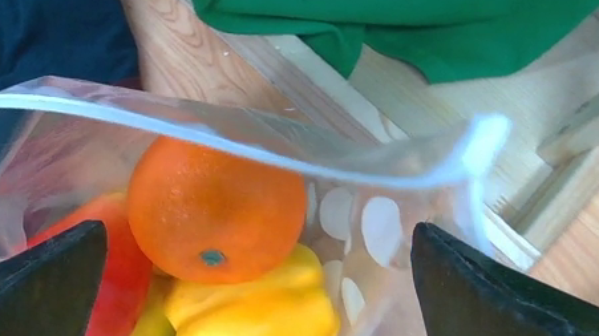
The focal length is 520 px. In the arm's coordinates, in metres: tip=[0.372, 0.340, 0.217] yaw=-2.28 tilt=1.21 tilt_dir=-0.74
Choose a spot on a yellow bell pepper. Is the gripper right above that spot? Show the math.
Yellow bell pepper: pixel (243, 330)
Where the gripper would land: (252, 270)
Gap right in the image ≈ -0.002 m
Gap up in the image ≈ -0.023 m
Image right, in the arm's axes = (cos(yaw), sin(yaw)) = (cos(-2.28), sin(-2.28)) = (-0.651, -0.759)
Image up, in the arm's axes = (-sin(yaw), cos(yaw)) = (0.759, -0.651)
Move = gap right * image right + gap up * image up = -0.002 * (-0.651, -0.759) + (-0.023) * (0.759, -0.651) = (-0.016, 0.016) m
New position = tip + move = (0.372, 0.340) + (-0.016, 0.016) = (0.356, 0.356) m
Length of the move = sqrt((-0.016)^2 + 0.016^2) = 0.023 m
Lined up (within 0.02 m)? 0.023 >= 0.02, so no
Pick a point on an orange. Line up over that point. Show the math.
Orange: pixel (217, 217)
Where the gripper would land: (252, 270)
Gap right in the image ≈ -0.014 m
Gap up in the image ≈ 0.017 m
Image right, in the arm's axes = (cos(yaw), sin(yaw)) = (cos(-2.28), sin(-2.28)) = (-0.651, -0.759)
Image up, in the arm's axes = (-sin(yaw), cos(yaw)) = (0.759, -0.651)
Move = gap right * image right + gap up * image up = -0.014 * (-0.651, -0.759) + 0.017 * (0.759, -0.651) = (0.022, 0.000) m
New position = tip + move = (0.372, 0.340) + (0.022, 0.000) = (0.394, 0.340) m
Length of the move = sqrt(0.022^2 + 0.000^2) = 0.022 m
Lined up before the move (within 0.02 m)? 0.022 >= 0.02, so no
